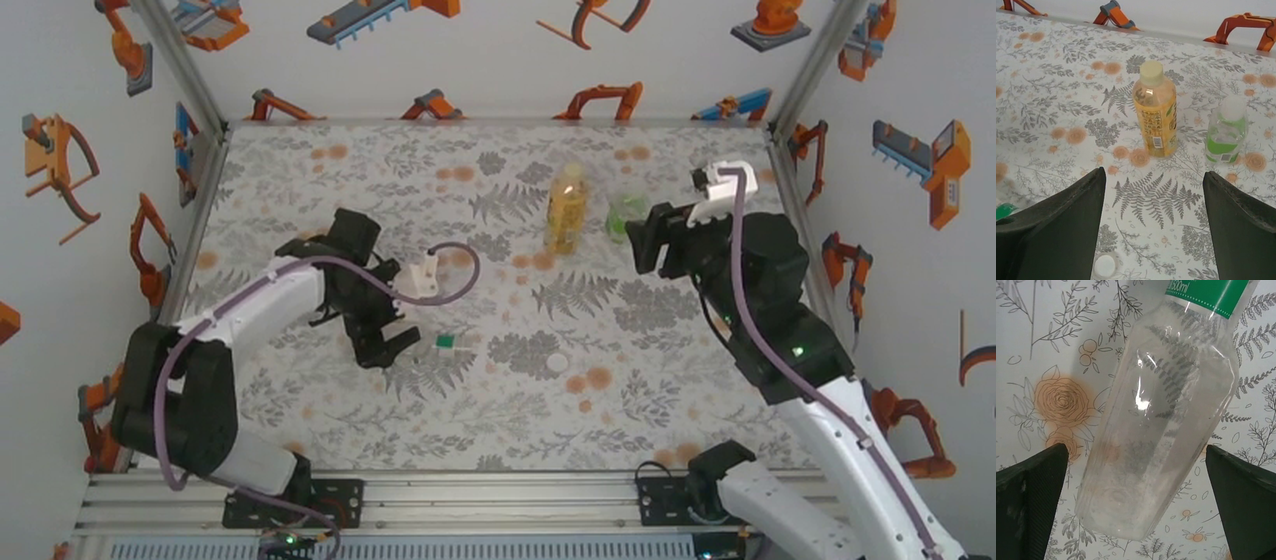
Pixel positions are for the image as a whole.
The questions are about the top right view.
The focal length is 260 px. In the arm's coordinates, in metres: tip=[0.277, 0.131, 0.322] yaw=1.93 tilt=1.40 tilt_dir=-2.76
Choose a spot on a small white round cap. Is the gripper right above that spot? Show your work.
Small white round cap: at (1104, 266)
Where the gripper would land: (1174, 250)
Error right in the image ≈ -0.114 m
Error up in the image ≈ -0.025 m
Image right, in the arm's axes = (cos(yaw), sin(yaw)) = (cos(1.93), sin(1.93)) = (-0.352, 0.936)
Image up, in the arm's axes = (-sin(yaw), cos(yaw)) = (-0.936, -0.352)
Move = error right × image right + error up × image up = -0.114 × (-0.352, 0.936) + (-0.025) × (-0.936, -0.352) = (0.064, -0.098) m
Target = tip + move = (0.277, 0.131) + (0.064, -0.098) = (0.341, 0.033) m
Length of the move = √(0.064² + (-0.098)²) = 0.117 m
Lined up (within 0.02 m)? 0.117 ≥ 0.02, so no
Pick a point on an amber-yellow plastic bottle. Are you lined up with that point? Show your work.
Amber-yellow plastic bottle: at (1154, 116)
Where the gripper would land: (1174, 250)
Error right in the image ≈ -0.019 m
Error up in the image ≈ 0.157 m
Image right, in the arm's axes = (cos(yaw), sin(yaw)) = (cos(1.93), sin(1.93)) = (-0.352, 0.936)
Image up, in the arm's axes = (-sin(yaw), cos(yaw)) = (-0.936, -0.352)
Move = error right × image right + error up × image up = -0.019 × (-0.352, 0.936) + 0.157 × (-0.936, -0.352) = (-0.140, -0.073) m
Target = tip + move = (0.277, 0.131) + (-0.140, -0.073) = (0.137, 0.058) m
Length of the move = √((-0.140)² + (-0.073)²) = 0.158 m
Lined up (within 0.02 m)? 0.158 ≥ 0.02, so no
